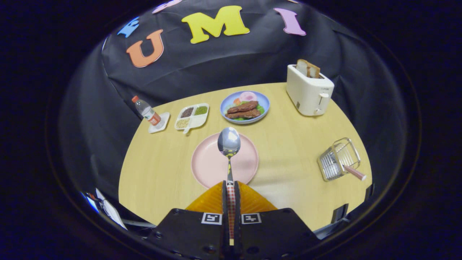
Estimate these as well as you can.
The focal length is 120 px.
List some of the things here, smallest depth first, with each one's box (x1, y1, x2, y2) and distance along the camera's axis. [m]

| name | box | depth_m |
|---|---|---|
| bread slice | [296, 59, 320, 78] | 0.296 |
| white toaster | [286, 65, 334, 116] | 0.310 |
| pink plate | [191, 133, 258, 188] | 0.333 |
| plastic bottle | [132, 96, 165, 129] | 0.374 |
| brown meat | [225, 109, 261, 119] | 0.411 |
| brown meat | [227, 101, 258, 114] | 0.438 |
| white divided dish | [175, 103, 209, 134] | 0.465 |
| blue bowl | [220, 91, 270, 125] | 0.481 |
| white coaster | [148, 112, 170, 133] | 0.535 |

